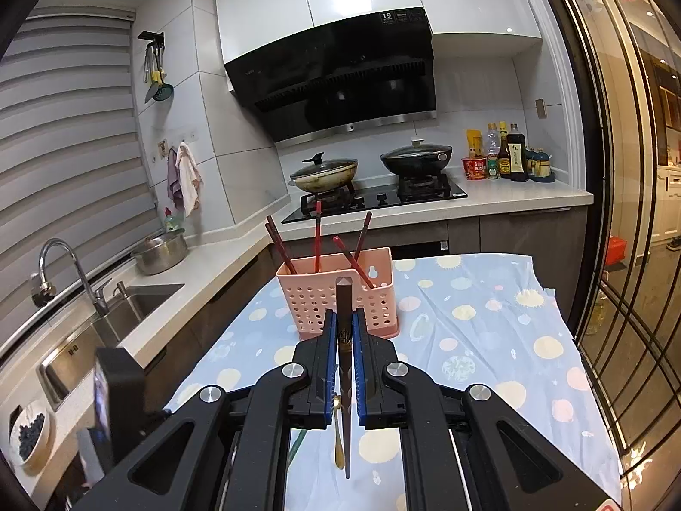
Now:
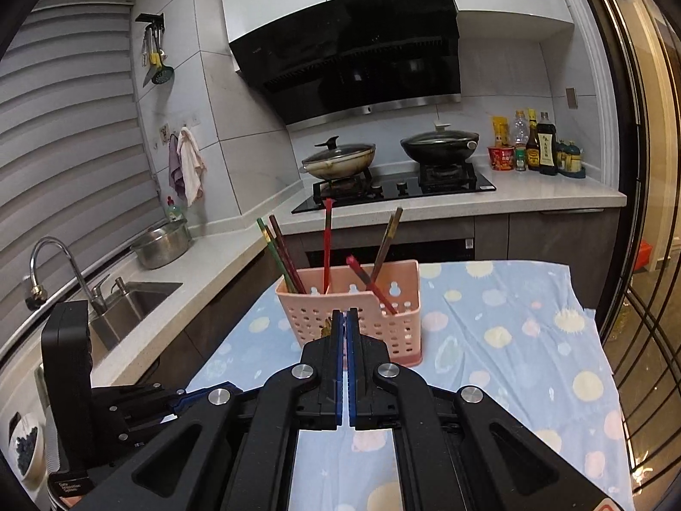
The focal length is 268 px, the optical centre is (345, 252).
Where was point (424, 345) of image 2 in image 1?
[401, 321]
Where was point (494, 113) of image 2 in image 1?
[468, 127]
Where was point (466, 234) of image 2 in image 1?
[440, 237]
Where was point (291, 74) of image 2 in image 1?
[281, 94]
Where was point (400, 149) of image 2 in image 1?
[380, 164]
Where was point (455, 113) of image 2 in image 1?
[432, 129]
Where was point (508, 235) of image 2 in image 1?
[480, 236]
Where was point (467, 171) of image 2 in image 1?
[442, 181]
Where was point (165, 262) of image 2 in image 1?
[164, 268]
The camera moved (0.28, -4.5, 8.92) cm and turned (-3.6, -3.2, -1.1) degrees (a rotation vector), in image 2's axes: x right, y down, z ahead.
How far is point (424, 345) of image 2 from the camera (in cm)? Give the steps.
In image 1: (401, 321)
Lens distortion: too large to triangulate
Estimated depth ≈ 38.6 cm
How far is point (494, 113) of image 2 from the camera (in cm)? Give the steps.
In image 1: (468, 127)
Lens distortion: too large to triangulate
Estimated depth ≈ 102.6 cm
